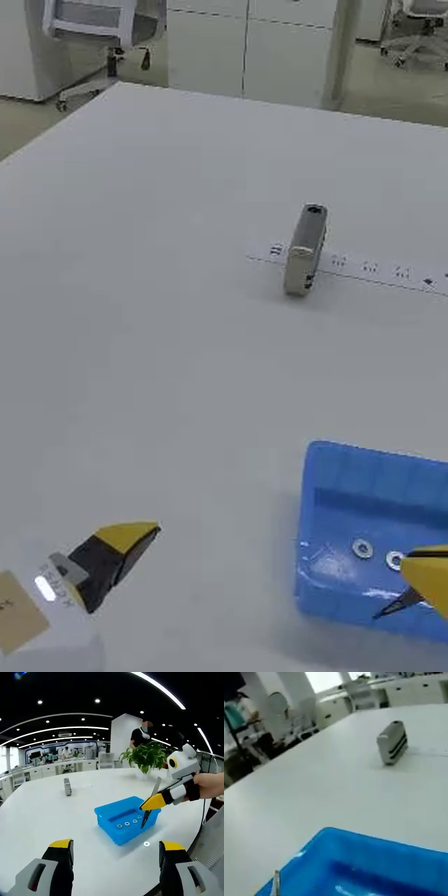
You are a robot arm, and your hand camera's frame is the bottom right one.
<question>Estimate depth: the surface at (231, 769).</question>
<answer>Approximately 2570 mm.</answer>
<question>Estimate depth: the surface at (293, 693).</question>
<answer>Approximately 3589 mm.</answer>
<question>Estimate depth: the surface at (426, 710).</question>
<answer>Approximately 785 mm.</answer>
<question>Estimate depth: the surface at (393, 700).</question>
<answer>Approximately 2460 mm.</answer>
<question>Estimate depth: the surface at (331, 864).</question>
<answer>Approximately 232 mm.</answer>
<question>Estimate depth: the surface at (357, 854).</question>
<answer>Approximately 211 mm.</answer>
